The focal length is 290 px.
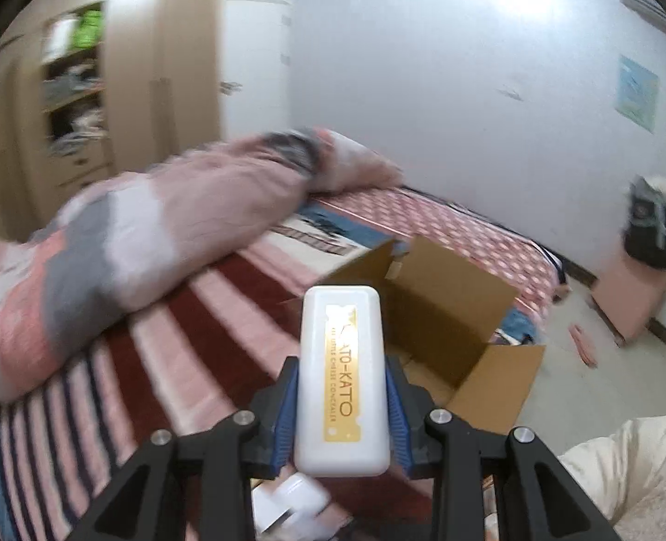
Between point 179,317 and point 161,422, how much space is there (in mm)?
214

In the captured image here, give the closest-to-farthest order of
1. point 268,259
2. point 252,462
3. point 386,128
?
point 252,462
point 268,259
point 386,128

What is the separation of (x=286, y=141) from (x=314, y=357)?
74.2 centimetres

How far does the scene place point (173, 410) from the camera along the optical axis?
0.31 m

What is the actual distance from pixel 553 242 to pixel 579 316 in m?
0.59

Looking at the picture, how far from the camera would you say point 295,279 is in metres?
0.55

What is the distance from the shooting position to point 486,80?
1353 mm

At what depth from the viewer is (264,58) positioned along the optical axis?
2183 mm

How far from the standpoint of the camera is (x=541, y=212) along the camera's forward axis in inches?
59.24

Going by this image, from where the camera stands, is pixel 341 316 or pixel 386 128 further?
pixel 386 128

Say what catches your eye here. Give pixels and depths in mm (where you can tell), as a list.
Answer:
- wardrobe (79, 97)
- gold KATO-KATO label (341, 379): 104 mm
- open cardboard box (440, 318): 333 mm

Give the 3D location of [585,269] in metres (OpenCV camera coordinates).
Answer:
(1.717, -0.046, 1.378)

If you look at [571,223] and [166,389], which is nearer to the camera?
[166,389]

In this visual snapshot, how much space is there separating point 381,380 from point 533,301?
22.63 inches

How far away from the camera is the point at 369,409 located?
3.84 inches

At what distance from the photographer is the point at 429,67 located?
156.4 cm

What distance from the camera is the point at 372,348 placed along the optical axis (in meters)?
0.11

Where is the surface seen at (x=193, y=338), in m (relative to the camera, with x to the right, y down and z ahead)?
(-0.233, 0.109, 0.423)
